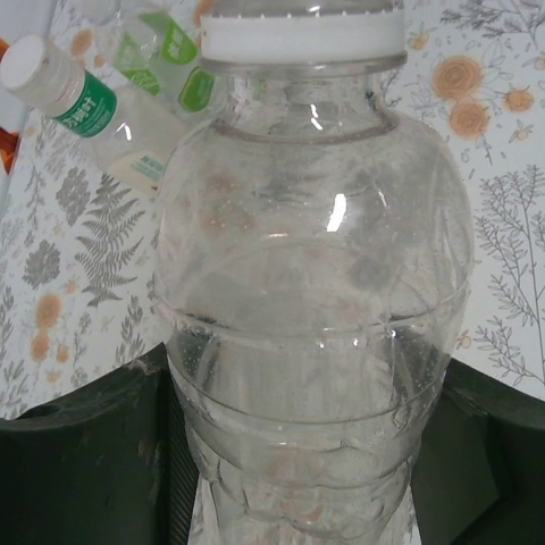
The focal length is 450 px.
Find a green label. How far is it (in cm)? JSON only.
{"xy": [91, 114], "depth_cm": 29.5}
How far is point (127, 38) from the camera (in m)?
0.372
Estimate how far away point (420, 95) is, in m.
0.379
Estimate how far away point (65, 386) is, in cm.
47.0
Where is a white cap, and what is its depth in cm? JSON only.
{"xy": [41, 74], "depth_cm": 26.1}
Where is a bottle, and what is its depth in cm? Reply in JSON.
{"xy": [132, 135], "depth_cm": 32.0}
